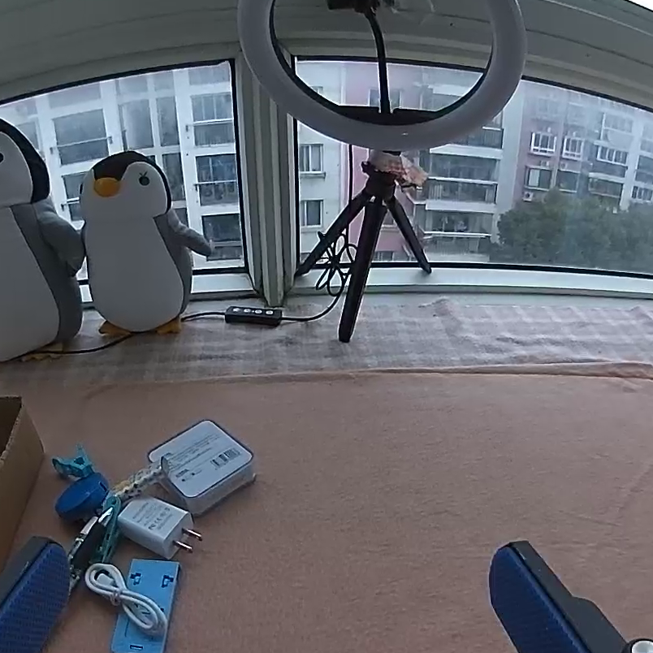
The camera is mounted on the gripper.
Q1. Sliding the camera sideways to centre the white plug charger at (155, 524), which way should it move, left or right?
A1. left

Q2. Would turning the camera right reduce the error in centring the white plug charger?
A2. no

